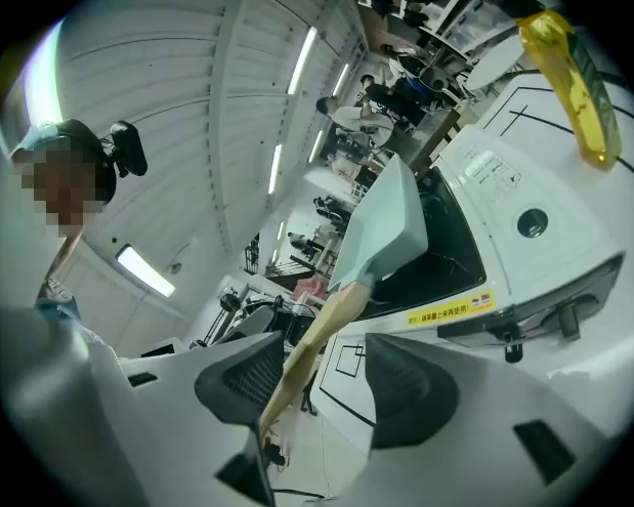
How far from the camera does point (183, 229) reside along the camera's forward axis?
85.40 inches

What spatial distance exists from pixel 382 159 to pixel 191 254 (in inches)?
141.40

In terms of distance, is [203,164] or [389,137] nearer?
[389,137]

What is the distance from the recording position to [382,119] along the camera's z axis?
4.192 feet

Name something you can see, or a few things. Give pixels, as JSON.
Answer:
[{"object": "handle", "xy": [306, 356]}]

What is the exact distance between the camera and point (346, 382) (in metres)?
0.296

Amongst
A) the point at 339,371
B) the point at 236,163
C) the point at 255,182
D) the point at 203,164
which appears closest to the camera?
the point at 339,371

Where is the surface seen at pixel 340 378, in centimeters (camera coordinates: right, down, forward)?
(5.8, 31.6, 32.7)

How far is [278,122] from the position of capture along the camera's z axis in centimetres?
290.7

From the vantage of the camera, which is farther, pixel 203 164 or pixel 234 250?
pixel 234 250

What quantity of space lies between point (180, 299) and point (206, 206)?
212.1 centimetres

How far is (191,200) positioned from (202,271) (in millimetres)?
1891

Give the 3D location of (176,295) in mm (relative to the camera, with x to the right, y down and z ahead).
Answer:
(-2921, 869, 2531)

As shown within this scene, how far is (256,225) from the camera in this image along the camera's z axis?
180.31 inches

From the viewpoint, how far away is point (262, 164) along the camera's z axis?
3.450 m

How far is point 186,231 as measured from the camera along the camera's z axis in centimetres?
226.4

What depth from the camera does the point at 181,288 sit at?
2637 millimetres

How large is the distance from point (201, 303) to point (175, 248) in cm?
173.0
